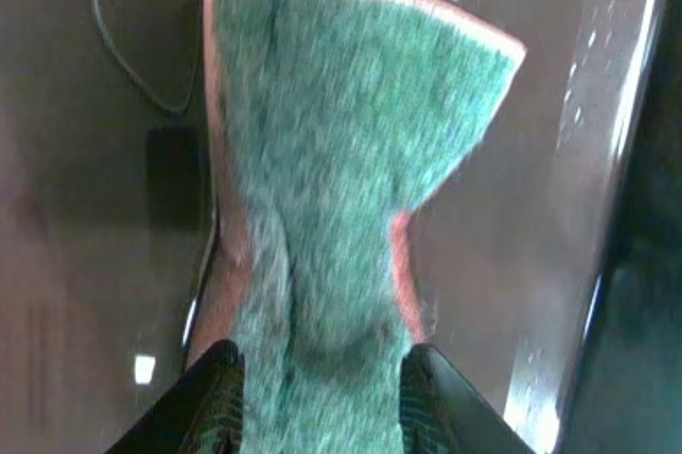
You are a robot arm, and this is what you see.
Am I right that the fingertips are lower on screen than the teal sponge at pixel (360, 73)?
yes
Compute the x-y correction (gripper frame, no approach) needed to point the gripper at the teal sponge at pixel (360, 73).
right 6 mm / up 46 mm
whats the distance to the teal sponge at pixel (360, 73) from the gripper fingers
approximately 49 mm
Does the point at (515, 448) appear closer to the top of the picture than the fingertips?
no
